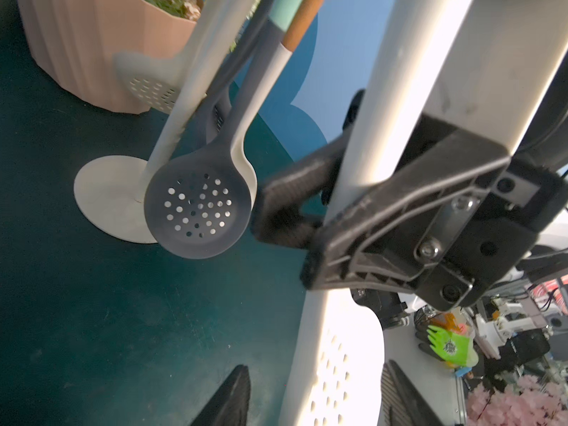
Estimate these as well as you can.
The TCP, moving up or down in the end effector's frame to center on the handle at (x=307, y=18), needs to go 138 mm up.
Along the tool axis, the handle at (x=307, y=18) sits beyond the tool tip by 155 mm.
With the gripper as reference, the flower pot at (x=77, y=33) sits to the left.
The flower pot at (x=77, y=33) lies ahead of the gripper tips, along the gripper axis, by 287 mm.
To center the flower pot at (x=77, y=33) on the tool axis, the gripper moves 280 mm to the left and 157 mm up.
